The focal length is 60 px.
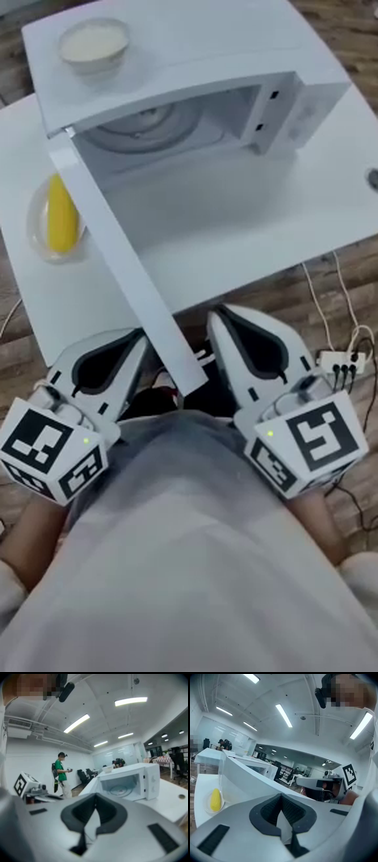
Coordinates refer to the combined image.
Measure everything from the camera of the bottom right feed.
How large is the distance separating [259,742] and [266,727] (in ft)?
5.165

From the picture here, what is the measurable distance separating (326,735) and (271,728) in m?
4.134

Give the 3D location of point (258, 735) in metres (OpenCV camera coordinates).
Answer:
(-2.705, -3.492, 4.972)

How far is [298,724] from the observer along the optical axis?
8.991 feet

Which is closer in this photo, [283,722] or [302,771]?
[283,722]

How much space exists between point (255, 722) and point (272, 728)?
1.496 metres

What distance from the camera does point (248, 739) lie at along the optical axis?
4.418 m

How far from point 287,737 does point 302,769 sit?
306.0 centimetres

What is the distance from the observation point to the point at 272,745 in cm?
412.5

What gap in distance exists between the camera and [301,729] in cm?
312.3

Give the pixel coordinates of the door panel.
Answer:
(248, 780)

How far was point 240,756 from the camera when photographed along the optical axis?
0.294 meters

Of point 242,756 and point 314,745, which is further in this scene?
point 314,745

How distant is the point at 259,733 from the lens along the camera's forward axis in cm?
498.5

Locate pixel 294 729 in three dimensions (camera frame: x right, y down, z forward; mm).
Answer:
(721, -2608, 3341)

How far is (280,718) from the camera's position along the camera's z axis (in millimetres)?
2740

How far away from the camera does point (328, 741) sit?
252.5 cm

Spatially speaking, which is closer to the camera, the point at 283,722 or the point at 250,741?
the point at 283,722
